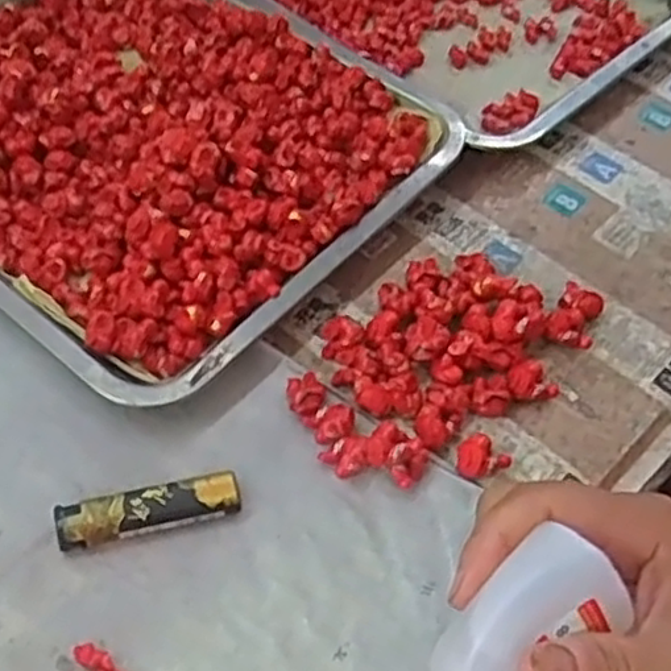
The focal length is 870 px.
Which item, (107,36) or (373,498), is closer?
(373,498)

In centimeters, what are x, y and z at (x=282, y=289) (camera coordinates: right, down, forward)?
(-2.7, -2.2, 43.3)

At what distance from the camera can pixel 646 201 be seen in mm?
509

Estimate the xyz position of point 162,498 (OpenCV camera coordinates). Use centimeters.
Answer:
(-7.5, 7.1, 37.3)

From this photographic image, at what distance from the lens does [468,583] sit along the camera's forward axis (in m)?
0.27

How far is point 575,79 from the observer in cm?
56.1

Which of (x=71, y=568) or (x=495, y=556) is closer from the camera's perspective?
(x=495, y=556)

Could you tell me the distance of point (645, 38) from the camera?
56.0cm

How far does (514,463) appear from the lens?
407 millimetres

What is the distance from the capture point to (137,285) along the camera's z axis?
16.83 inches

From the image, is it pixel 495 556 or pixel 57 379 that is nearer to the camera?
pixel 495 556

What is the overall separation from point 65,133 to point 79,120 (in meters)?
0.01

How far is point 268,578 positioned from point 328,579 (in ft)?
0.09

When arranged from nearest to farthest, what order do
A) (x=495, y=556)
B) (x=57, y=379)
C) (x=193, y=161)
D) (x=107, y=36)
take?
(x=495, y=556) < (x=57, y=379) < (x=193, y=161) < (x=107, y=36)

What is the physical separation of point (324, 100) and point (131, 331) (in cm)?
19.0

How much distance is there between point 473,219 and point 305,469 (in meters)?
0.18

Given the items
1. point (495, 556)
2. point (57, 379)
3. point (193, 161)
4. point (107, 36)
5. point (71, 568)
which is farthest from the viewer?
point (107, 36)

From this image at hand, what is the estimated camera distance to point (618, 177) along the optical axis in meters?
0.52

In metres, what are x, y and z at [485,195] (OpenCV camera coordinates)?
(0.083, -0.078, 0.507)

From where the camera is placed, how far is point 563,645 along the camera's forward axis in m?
0.26

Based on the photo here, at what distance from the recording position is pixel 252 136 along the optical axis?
48.4 cm

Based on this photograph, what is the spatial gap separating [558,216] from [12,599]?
345 mm

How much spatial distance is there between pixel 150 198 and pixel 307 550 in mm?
199
